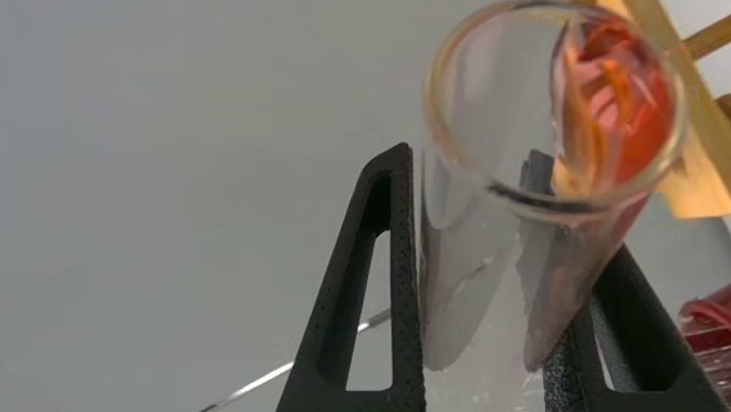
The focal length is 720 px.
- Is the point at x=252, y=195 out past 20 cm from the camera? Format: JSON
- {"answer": true}
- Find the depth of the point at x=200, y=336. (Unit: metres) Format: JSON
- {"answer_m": 0.393}
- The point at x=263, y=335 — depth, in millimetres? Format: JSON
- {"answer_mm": 392}
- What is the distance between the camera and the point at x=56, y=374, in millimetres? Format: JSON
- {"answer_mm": 397}
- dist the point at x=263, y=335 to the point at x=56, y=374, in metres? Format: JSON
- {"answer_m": 0.114}
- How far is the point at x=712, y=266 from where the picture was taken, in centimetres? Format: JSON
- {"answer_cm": 38.3}
